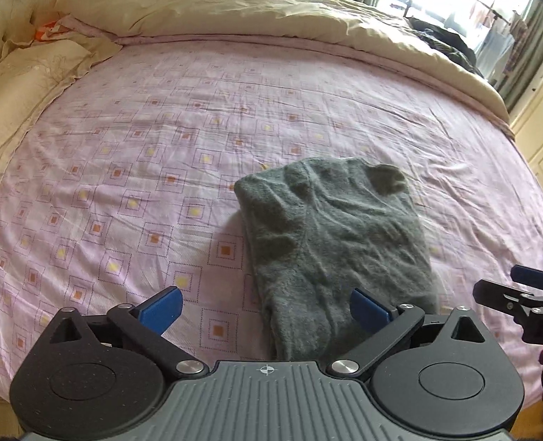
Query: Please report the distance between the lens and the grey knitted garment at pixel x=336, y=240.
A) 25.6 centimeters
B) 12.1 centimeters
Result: A
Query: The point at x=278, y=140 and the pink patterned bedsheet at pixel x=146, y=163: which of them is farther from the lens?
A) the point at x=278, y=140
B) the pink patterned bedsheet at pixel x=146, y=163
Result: A
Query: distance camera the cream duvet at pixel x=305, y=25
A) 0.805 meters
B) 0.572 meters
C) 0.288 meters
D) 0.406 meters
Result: B
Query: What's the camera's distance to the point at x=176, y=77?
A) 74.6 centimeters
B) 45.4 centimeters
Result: B
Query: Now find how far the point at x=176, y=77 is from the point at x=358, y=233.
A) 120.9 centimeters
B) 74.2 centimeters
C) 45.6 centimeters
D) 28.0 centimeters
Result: C
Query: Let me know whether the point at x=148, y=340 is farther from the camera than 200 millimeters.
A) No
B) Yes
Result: A
